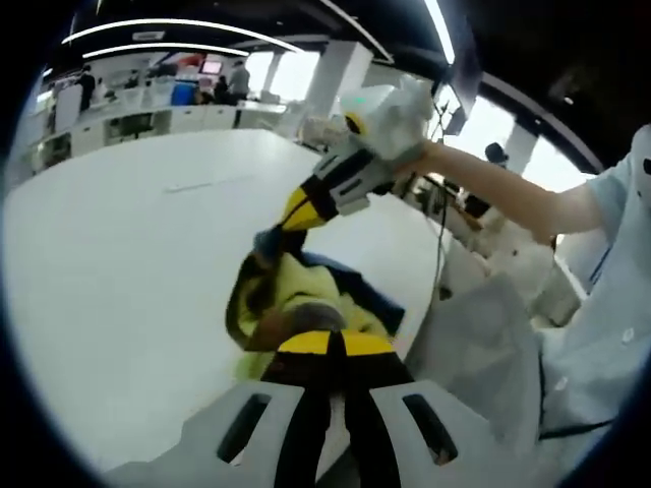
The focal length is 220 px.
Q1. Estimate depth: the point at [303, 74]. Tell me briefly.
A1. Depth: 485.5 cm.

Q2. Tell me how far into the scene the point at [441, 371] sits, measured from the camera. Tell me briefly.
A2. About 26.1 cm.

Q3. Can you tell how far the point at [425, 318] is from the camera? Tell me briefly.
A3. Close to 35.8 cm.

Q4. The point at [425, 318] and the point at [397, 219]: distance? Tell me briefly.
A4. Around 37.9 cm, point to point.

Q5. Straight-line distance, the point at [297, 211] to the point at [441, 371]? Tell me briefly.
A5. roughly 31.7 cm

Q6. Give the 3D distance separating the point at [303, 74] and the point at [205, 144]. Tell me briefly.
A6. Around 602.9 cm.

